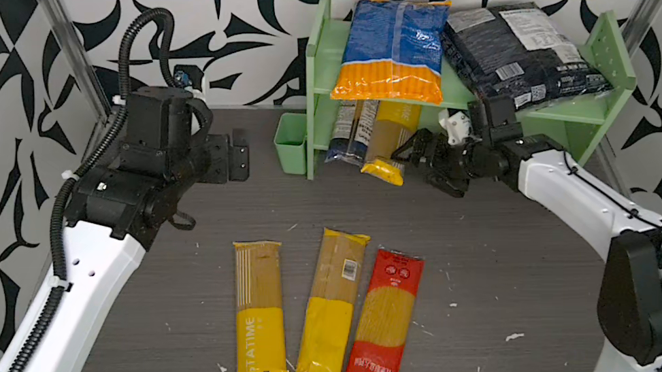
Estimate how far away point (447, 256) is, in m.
0.978
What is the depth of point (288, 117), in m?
1.076
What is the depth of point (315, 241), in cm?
99.3
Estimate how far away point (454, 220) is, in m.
1.039
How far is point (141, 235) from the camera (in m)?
0.479
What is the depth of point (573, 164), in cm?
63.5
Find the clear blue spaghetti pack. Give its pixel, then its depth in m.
(354, 126), 0.986 m
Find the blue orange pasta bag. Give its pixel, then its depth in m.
(394, 49), 0.857 m
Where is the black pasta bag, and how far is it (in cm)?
(517, 55), 84.9 cm
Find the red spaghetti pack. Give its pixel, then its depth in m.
(373, 368), 0.821 m
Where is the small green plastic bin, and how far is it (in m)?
(290, 135), 1.111 m
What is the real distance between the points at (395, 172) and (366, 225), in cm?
15.5
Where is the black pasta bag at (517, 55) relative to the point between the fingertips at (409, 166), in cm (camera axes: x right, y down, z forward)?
16.6, -18.3, -7.7
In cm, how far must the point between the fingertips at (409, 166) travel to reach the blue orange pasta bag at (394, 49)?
20.9
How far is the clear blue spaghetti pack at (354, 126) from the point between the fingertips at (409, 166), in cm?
13.5
